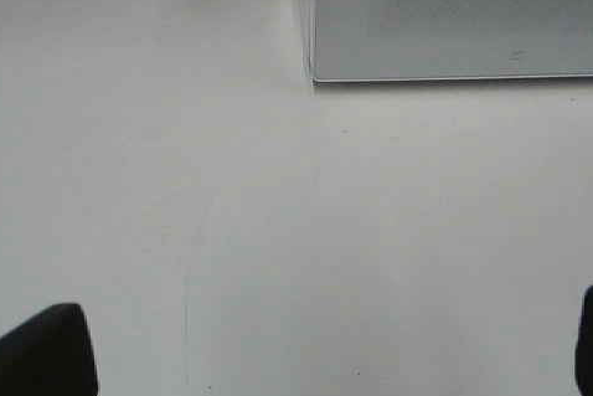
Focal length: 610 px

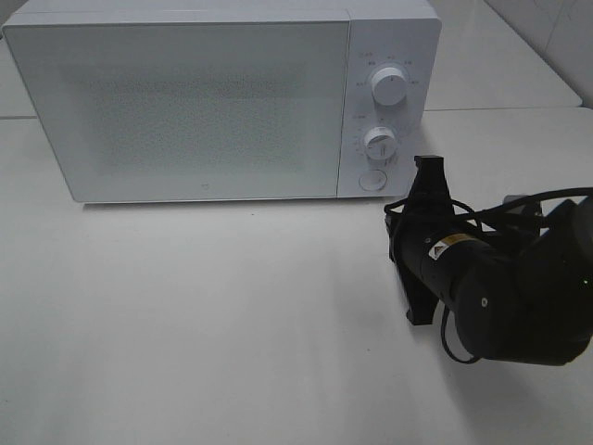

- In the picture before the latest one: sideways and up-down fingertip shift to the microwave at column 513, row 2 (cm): right 14.8 / up 4.4
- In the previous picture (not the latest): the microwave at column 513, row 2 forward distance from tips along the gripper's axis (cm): 41.5
